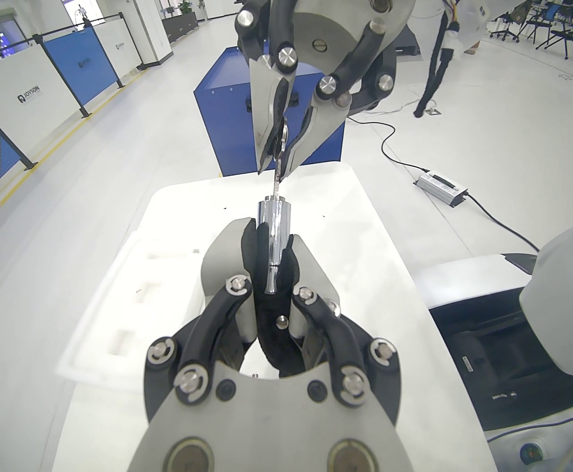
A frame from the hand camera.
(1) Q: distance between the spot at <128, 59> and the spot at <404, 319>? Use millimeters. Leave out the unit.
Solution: 6710
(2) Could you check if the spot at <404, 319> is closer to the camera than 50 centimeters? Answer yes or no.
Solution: yes
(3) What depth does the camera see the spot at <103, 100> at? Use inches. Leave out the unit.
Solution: 148
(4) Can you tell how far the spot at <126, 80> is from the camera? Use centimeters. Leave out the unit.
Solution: 441
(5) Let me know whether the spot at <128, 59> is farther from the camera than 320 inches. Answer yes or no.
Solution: no
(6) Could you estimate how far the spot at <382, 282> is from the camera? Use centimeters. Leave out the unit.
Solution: 39
